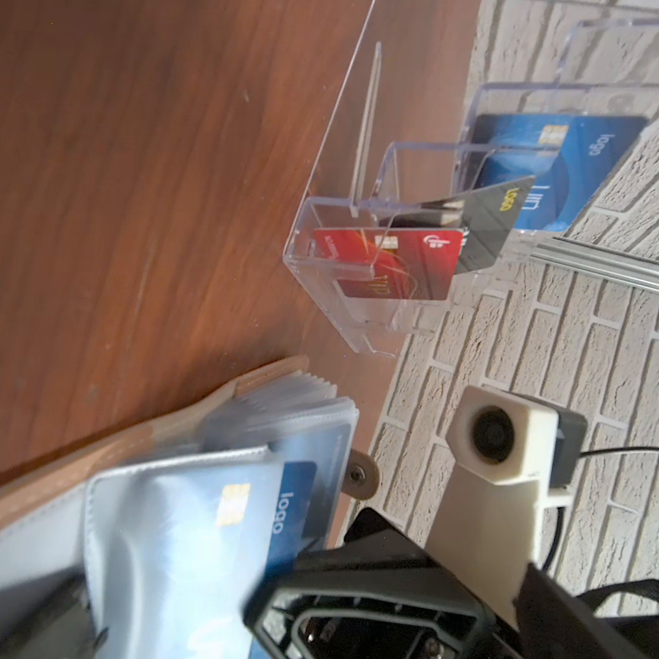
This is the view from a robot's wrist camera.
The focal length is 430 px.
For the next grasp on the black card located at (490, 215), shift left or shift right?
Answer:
Right.
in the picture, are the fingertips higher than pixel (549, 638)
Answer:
Yes.
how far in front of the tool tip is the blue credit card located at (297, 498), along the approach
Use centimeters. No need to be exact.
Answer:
4 cm.
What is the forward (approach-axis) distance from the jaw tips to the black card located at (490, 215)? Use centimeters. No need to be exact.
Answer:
11 cm.
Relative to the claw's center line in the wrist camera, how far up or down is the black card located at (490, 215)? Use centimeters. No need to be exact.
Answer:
Up: 5 cm.
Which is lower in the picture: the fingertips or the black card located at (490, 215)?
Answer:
The fingertips.
